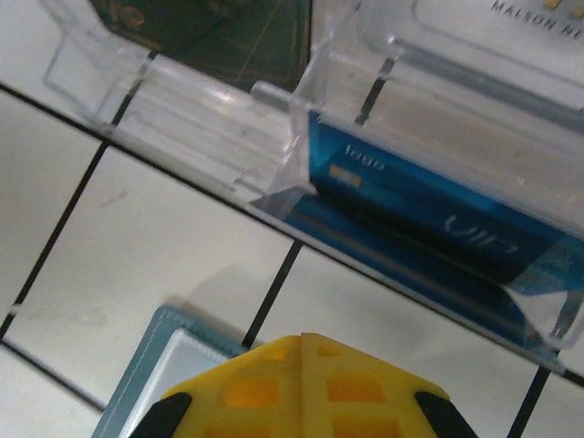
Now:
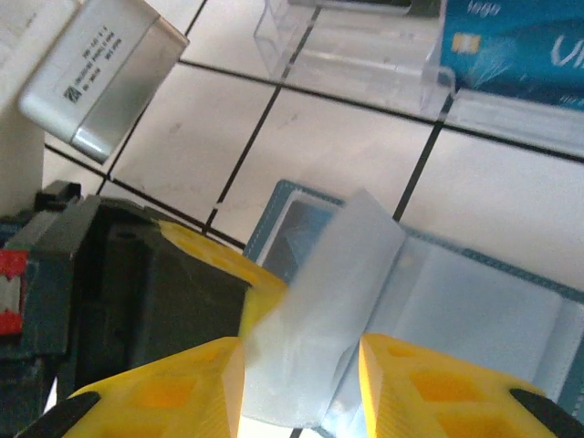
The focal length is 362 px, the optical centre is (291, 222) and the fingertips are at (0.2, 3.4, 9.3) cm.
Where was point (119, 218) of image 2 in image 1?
out of view
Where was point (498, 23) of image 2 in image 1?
[383, 177]
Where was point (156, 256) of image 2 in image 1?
out of view
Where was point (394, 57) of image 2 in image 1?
[250, 134]
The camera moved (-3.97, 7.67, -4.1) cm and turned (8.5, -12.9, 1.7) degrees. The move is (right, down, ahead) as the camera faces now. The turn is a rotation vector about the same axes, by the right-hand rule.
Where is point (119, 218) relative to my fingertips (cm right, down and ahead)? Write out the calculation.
Match in image 1: out of view, so can't triangulate
Estimated depth ~ 12.6 cm
Right of the camera = (x - centre x) * depth / focal length = (119 - 291) * 12.6 / 362 = -6.0 cm
Down from the camera = (y - centre y) * depth / focal length = (218 - 222) * 12.6 / 362 = -0.1 cm
Offset = (right, down, depth) - fingertips = (-6.0, -0.1, 12.6) - (0.2, 3.4, 9.3) = (-6.2, -3.5, 3.3) cm
Between the fingers? no
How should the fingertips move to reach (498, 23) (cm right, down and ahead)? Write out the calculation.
Match in image 1: (383, 177)
Lens distortion: small
Corrected for the turn = (383, 177) rotated by (-8.5, 12.9, -1.7) degrees = (475, 225)
Shift in y = 225 - 23 = 202 px
Pixels from centre = 225 - 222 = 3 px
Depth = (focal length * move down - pixels from centre * move ahead) / shift = (362 * 7.67 - 3 * (-4.1)) / 202 = (2776.54 - (-12.3)) / 202 = 2788.84 / 202 = 13.8 cm
Right of the camera ~ 8.0 cm
Down from the camera ~ -7.7 cm
Offset = (right, down, depth) - fingertips = (8.0, -7.7, 13.8) - (0.2, 3.4, 9.3) = (7.8, -11.1, 4.5) cm
Between the fingers? no
